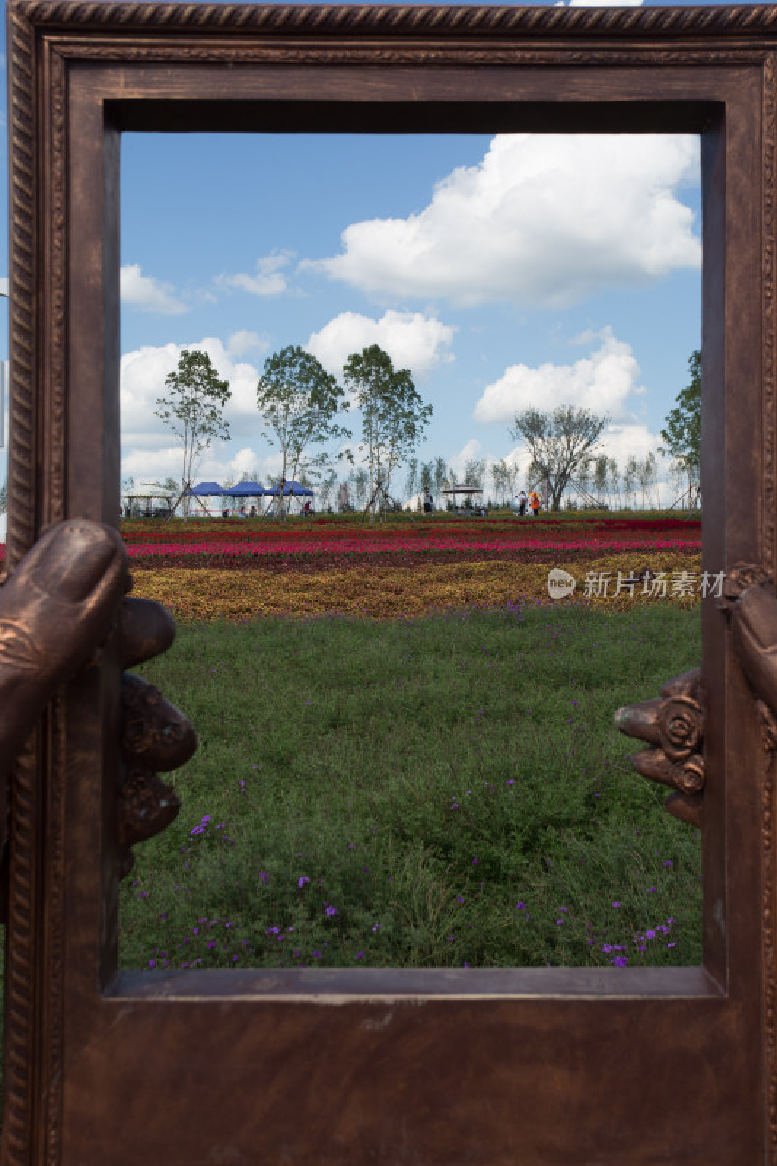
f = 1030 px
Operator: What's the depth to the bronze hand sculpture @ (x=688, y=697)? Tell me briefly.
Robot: From the lens, the bronze hand sculpture @ (x=688, y=697) is about 1.25 m away.
